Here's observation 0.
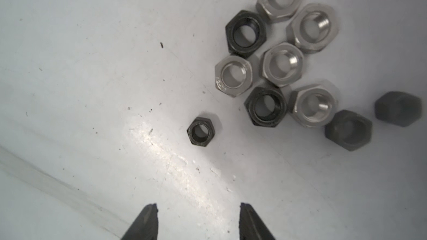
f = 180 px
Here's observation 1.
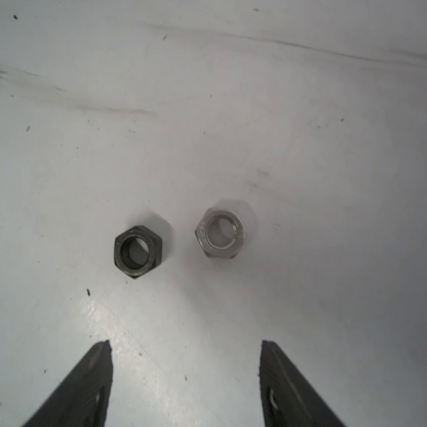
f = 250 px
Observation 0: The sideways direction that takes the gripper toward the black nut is right.
